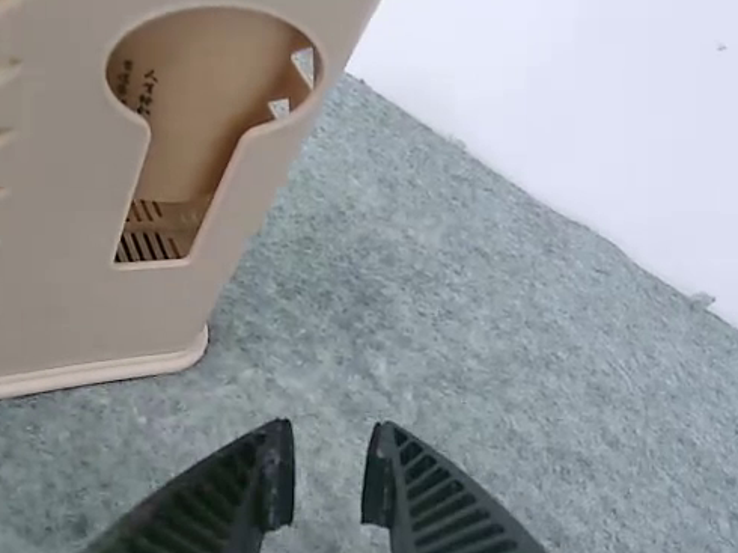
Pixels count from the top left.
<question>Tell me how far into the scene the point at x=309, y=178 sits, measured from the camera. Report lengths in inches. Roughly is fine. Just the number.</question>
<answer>13</answer>
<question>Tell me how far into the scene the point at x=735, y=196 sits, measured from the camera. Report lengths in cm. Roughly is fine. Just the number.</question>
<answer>42</answer>
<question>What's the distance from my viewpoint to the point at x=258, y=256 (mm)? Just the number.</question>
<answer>274</answer>
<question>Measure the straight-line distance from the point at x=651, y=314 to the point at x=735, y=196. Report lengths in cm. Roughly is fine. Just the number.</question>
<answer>10</answer>
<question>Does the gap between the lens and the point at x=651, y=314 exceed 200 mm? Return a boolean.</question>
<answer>true</answer>
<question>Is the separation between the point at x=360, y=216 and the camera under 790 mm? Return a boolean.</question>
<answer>true</answer>
